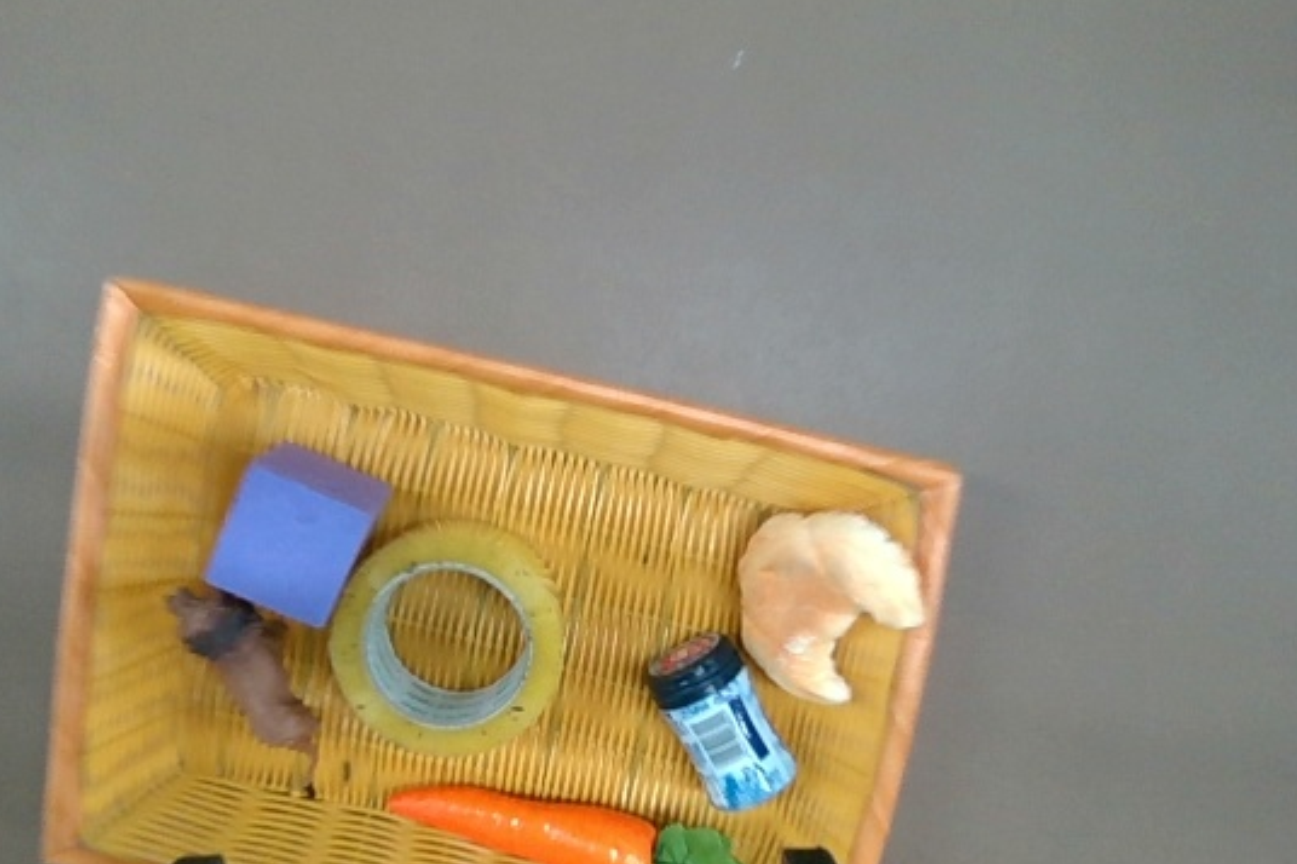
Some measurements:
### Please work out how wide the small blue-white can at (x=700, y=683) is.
The real-world width of the small blue-white can at (x=700, y=683) is close to 41 millimeters.

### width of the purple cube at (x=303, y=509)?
The estimated width of the purple cube at (x=303, y=509) is 58 millimeters.

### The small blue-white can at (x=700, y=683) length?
Taking its longest dimension, the small blue-white can at (x=700, y=683) measures about 85 millimeters.

